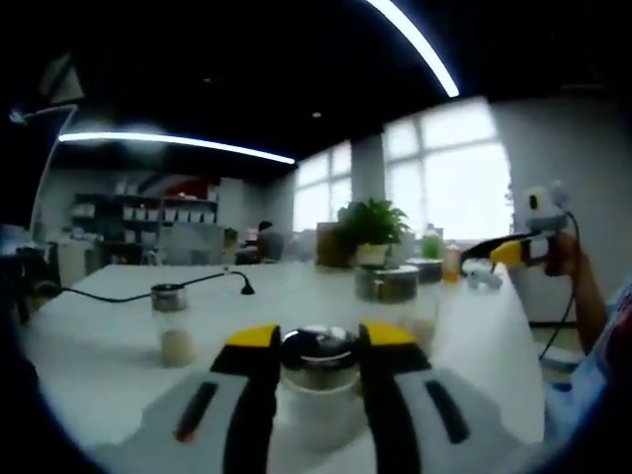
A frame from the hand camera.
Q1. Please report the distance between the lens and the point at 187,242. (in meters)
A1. 1.27 m.

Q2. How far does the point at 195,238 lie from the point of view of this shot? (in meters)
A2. 1.30 m.

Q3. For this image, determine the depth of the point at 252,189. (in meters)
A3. 5.33 m.

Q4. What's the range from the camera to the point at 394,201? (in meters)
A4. 2.70 m.

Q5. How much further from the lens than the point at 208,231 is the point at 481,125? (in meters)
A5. 0.30 m.

